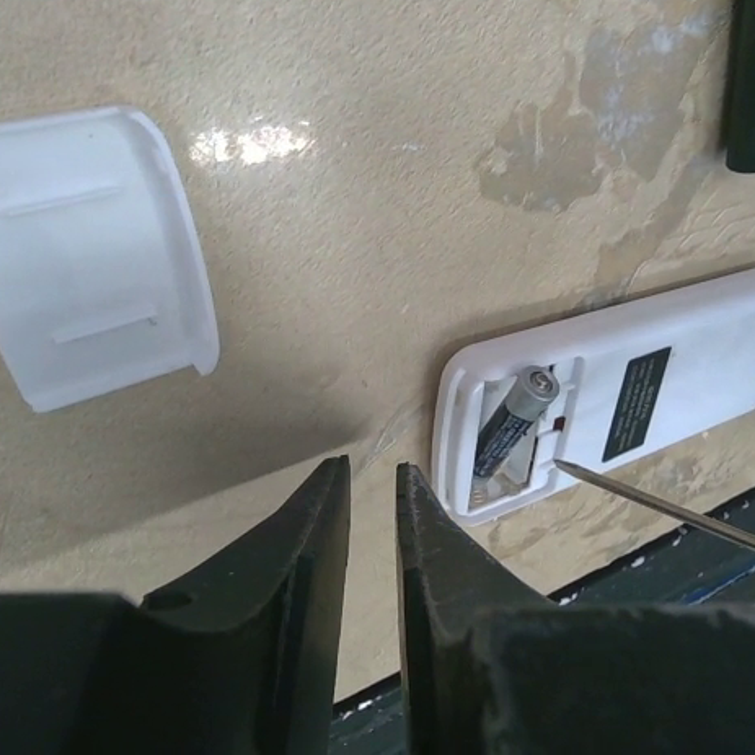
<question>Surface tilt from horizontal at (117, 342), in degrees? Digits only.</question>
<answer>3</answer>
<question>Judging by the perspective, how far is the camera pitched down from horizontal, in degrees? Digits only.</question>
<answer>47</answer>
